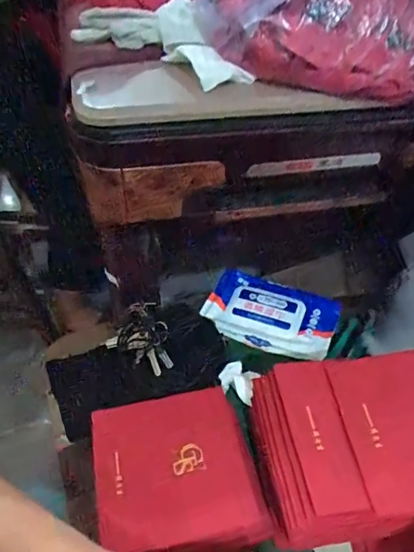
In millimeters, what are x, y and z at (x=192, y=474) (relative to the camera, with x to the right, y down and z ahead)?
(-14, 186, 398)

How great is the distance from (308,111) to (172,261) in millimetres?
232

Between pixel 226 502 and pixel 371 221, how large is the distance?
0.352 meters

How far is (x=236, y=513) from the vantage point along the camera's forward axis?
38.3cm

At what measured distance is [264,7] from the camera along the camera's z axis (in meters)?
0.381

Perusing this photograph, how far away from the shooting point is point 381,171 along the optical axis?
0.488m

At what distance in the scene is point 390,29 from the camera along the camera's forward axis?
1.258ft

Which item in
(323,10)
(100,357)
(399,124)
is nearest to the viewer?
(323,10)

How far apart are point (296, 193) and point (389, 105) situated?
123mm

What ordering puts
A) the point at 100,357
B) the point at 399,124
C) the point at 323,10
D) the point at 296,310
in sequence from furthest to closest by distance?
1. the point at 296,310
2. the point at 100,357
3. the point at 399,124
4. the point at 323,10

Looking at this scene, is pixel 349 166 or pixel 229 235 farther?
pixel 229 235

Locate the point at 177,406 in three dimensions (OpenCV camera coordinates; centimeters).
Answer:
(-3.0, 13.4, 43.8)

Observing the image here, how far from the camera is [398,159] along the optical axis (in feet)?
1.562

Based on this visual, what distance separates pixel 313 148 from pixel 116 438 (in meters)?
0.353

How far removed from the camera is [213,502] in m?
0.386

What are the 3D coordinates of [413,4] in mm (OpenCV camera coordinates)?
(172, -226, 386)

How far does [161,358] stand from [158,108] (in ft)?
0.860

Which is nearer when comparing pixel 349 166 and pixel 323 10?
pixel 323 10

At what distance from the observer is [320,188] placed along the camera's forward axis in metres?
0.500

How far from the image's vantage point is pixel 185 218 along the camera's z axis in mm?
502

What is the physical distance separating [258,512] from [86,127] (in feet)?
1.252

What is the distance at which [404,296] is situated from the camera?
0.487m

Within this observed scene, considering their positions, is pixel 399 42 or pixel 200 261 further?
pixel 200 261
